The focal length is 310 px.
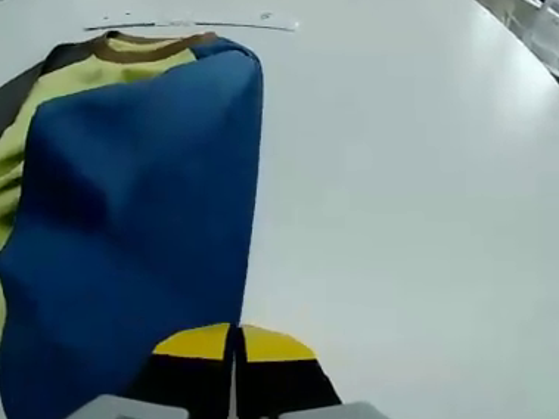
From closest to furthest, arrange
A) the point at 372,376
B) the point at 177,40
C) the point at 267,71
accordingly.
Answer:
the point at 372,376 < the point at 267,71 < the point at 177,40

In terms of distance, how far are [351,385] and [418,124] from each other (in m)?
0.180

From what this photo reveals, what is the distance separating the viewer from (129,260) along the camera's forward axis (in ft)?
0.401

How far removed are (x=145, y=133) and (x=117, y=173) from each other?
2.6 cm

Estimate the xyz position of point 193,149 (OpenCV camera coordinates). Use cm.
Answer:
(-4.3, -3.0, 15.1)

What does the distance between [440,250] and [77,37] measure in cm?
45.1

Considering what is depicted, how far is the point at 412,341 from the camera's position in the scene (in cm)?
12.2

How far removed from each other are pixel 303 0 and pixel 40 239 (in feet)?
1.387

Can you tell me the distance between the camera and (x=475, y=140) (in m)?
0.204

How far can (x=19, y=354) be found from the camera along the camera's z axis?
89mm

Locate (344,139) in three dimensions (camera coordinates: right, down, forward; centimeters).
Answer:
(4.2, -4.4, 19.3)

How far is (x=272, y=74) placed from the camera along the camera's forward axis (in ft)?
0.773

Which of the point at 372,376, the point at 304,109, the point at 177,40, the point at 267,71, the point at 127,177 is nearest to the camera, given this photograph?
the point at 372,376

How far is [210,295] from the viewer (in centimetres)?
12.5

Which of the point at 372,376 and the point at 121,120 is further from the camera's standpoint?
the point at 121,120

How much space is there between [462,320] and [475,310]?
1.1 cm

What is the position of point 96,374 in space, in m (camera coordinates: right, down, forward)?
(-0.068, 0.067, 0.094)

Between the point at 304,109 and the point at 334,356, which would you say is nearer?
the point at 334,356

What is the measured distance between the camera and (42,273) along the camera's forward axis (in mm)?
109

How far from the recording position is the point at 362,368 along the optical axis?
0.115 meters

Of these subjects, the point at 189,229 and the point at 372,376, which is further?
the point at 189,229

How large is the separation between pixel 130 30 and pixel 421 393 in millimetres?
428

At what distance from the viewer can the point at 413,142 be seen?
197 mm
